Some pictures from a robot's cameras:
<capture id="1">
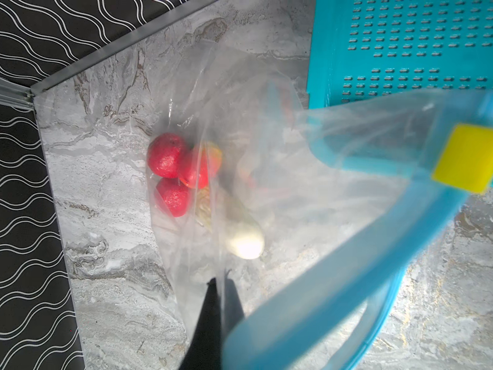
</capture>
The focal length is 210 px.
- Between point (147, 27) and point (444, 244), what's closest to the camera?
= point (444, 244)
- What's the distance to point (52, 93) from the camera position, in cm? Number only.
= 36.0
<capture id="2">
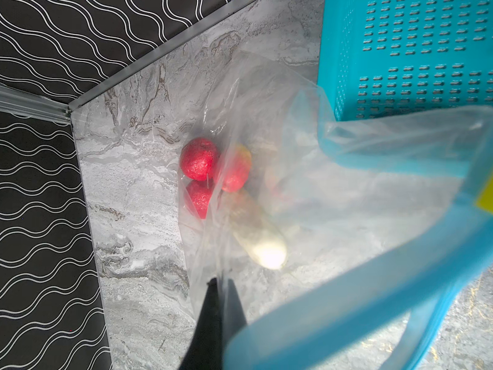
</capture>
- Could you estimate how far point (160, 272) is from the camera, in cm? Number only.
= 37.9
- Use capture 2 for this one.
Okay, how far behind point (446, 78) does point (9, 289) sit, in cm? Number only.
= 6.7
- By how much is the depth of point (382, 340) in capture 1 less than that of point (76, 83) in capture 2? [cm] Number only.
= 10.7
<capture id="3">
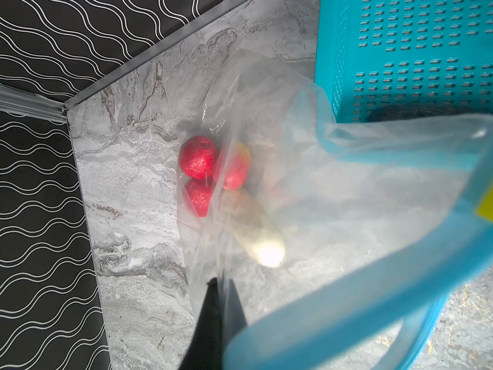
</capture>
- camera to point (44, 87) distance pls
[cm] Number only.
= 39.2
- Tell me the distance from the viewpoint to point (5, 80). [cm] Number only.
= 34.4
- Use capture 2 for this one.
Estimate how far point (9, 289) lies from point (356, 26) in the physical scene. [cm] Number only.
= 67.1
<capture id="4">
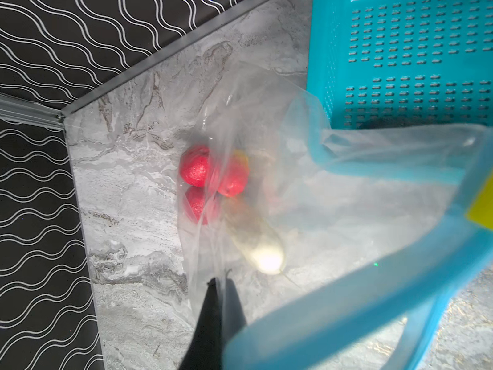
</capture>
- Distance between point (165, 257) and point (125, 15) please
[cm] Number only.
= 39.3
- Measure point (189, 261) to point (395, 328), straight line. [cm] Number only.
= 29.7
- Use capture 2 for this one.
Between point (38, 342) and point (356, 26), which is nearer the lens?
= point (356, 26)
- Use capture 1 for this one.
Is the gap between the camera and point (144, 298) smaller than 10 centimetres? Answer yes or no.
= No.
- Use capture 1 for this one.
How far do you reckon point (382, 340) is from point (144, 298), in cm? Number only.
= 35.9
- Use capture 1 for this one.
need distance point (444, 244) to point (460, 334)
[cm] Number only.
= 10.1
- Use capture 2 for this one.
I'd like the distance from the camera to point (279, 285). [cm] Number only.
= 31.6
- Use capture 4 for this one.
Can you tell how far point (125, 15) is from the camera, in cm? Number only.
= 30.6
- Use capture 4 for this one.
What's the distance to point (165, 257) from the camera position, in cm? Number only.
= 37.3
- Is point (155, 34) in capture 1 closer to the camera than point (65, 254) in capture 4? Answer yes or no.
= Yes.
